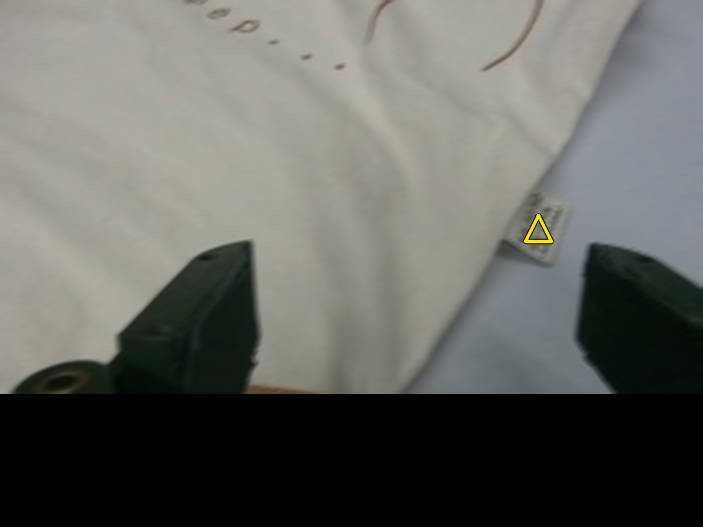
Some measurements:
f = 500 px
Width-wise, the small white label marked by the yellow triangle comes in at 0.014 m.
